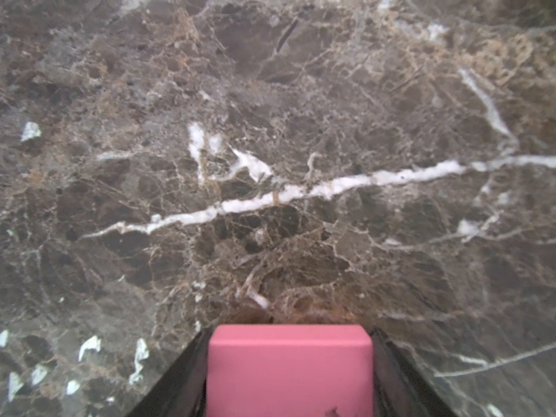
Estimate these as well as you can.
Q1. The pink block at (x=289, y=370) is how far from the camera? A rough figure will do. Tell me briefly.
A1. Roughly 8 centimetres.

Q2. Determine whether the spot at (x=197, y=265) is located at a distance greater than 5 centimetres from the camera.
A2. yes

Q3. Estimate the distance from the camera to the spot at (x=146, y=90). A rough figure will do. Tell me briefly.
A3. Somewhere near 12 centimetres.

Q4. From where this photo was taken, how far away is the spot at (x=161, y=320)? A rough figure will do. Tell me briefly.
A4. It's roughly 11 centimetres from the lens.

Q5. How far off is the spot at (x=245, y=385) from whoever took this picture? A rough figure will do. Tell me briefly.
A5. It's 8 centimetres away.

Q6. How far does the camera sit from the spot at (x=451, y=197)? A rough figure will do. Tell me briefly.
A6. The camera is 10 centimetres from the spot at (x=451, y=197).

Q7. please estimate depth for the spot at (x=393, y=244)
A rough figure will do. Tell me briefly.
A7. 10 centimetres or so.

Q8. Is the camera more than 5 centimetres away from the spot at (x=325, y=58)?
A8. yes

